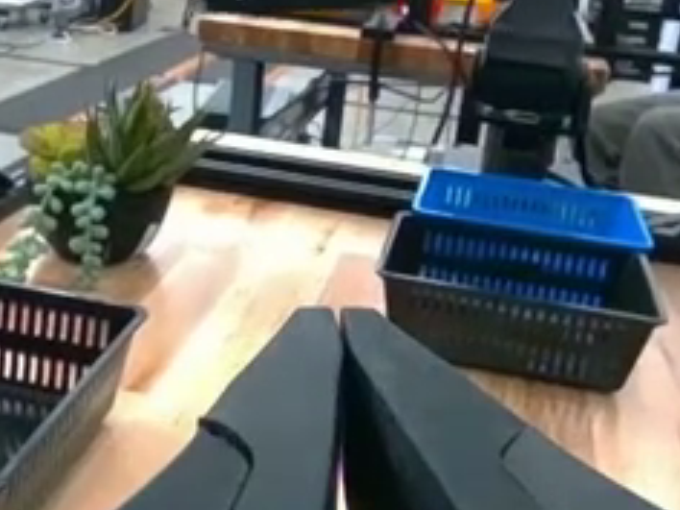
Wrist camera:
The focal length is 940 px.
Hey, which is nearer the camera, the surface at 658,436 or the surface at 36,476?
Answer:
The surface at 36,476 is in front.
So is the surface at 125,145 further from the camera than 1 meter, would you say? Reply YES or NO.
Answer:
NO
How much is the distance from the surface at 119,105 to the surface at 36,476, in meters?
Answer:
Straight line: 0.308 meters.
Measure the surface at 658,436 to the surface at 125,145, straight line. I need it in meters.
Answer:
I get 0.350 meters.
